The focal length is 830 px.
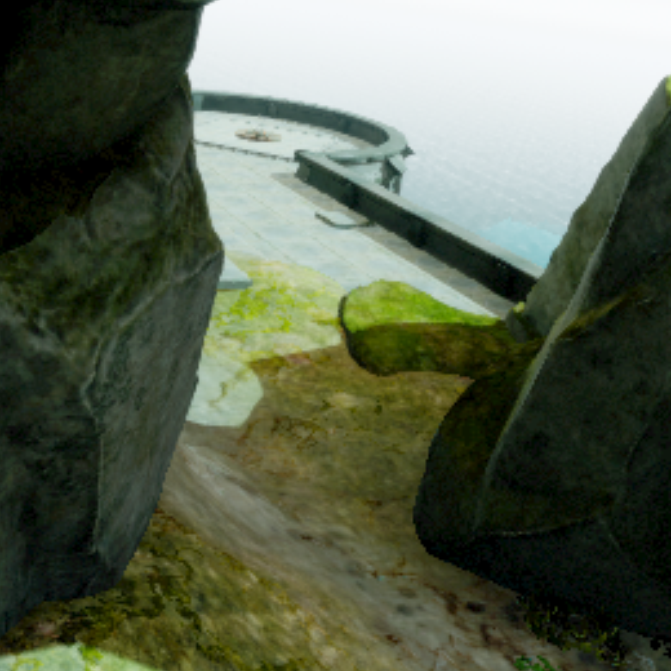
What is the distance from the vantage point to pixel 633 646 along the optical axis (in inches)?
344

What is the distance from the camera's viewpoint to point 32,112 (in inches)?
140

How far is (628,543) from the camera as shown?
829cm

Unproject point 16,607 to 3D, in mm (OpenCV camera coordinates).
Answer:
(-1741, 1477, 4527)

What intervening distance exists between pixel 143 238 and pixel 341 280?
15505mm

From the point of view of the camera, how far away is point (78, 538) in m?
4.56

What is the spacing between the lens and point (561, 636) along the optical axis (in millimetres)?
8434

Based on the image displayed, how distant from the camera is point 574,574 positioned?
8707mm

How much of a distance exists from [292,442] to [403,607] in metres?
3.83

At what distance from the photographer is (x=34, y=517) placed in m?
4.37

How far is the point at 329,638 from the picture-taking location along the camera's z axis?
6760 mm

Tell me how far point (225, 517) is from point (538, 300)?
9.57 meters

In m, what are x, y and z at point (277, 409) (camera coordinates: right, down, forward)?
(-0.89, 1.09, 12.48)

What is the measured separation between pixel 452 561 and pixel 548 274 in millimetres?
7676

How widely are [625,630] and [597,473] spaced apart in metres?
2.04

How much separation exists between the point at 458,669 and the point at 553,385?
112 inches

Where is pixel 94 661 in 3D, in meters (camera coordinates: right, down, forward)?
(-1.31, 1.76, 4.53)

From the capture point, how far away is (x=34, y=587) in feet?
15.3
